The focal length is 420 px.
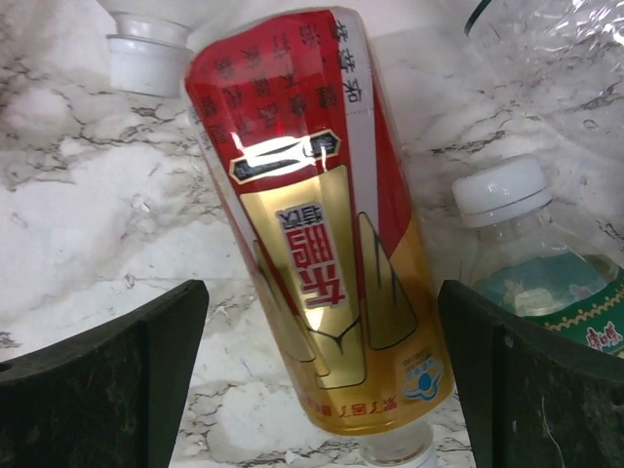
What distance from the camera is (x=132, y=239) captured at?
0.776ft

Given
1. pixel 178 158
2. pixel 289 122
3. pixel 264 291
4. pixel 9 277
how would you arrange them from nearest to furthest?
1. pixel 289 122
2. pixel 264 291
3. pixel 178 158
4. pixel 9 277

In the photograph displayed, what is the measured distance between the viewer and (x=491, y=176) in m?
0.133

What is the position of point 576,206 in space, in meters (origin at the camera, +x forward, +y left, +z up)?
(0.167, -0.110, 0.012)

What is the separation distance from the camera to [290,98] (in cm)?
12.5

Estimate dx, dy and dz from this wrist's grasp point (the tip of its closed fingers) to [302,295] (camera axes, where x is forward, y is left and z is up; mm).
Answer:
(-10, 6, -1)

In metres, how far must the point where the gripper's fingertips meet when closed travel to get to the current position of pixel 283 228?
0.028

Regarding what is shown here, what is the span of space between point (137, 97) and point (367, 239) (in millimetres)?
153

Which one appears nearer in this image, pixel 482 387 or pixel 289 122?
pixel 482 387

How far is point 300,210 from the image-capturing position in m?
0.132

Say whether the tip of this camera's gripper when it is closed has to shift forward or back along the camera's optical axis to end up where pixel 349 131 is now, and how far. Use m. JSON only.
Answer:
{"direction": "back", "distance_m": 0.024}

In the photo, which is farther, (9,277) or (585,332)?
(9,277)

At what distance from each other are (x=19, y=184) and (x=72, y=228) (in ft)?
0.135

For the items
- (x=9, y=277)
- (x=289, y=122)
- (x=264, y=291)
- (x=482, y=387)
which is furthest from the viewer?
(x=9, y=277)

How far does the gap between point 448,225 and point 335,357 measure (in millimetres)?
82

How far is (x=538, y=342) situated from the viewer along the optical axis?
8.6 centimetres

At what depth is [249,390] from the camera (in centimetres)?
23.4

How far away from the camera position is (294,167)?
130 mm

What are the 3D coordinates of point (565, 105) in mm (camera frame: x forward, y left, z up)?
(161, -101, 51)

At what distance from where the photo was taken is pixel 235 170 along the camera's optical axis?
0.137 meters

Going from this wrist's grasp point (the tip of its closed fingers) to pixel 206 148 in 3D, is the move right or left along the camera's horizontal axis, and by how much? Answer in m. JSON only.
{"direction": "left", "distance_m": 0.038}

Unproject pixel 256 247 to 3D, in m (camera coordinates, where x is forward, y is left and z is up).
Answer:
(0.142, 0.018, -0.004)

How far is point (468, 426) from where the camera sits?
116mm

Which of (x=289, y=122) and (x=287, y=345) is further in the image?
(x=287, y=345)

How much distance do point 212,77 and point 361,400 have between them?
11.5 cm

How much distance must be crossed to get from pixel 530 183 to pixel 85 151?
8.64 inches

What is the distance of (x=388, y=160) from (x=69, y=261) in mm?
208
